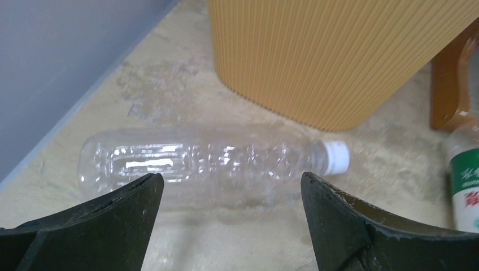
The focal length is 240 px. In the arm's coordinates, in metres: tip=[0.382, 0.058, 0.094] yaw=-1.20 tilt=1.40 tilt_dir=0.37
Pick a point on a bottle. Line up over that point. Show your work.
Bottle: pixel (228, 166)
Going straight down, the gripper lands at: (228, 213)
Error right in the picture ≈ -0.002 m
Error up in the picture ≈ 0.023 m
Picture right, in the arm's axes = (cos(yaw), sin(yaw)) = (cos(-1.20), sin(-1.20)) = (0.362, -0.932)
Picture up, in the arm's axes = (-sin(yaw), cos(yaw)) = (0.932, 0.362)
Move = error right × picture right + error up × picture up = -0.002 × (0.362, -0.932) + 0.023 × (0.932, 0.362) = (0.021, 0.010) m
Goal = tip + move = (0.382, 0.058) + (0.021, 0.010) = (0.403, 0.068) m
Length of the move = √(0.021² + 0.010²) = 0.023 m
Lined up to begin with (within 0.02 m)? 0.023 ≥ 0.02, so no
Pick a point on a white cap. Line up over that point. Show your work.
White cap: pixel (336, 147)
Going straight down, the gripper lands at: (228, 213)
Error right in the picture ≈ 0.091 m
Error up in the picture ≈ 0.045 m
Picture right, in the arm's axes = (cos(yaw), sin(yaw)) = (cos(-1.20), sin(-1.20)) = (0.362, -0.932)
Picture up, in the arm's axes = (-sin(yaw), cos(yaw)) = (0.932, 0.362)
Move = error right × picture right + error up × picture up = 0.091 × (0.362, -0.932) + 0.045 × (0.932, 0.362) = (0.075, -0.069) m
Goal = tip + move = (0.382, 0.058) + (0.075, -0.069) = (0.457, -0.011) m
Length of the move = √(0.075² + (-0.069)²) = 0.102 m
Lined up to begin with (within 0.02 m)? 0.102 ≥ 0.02, so no
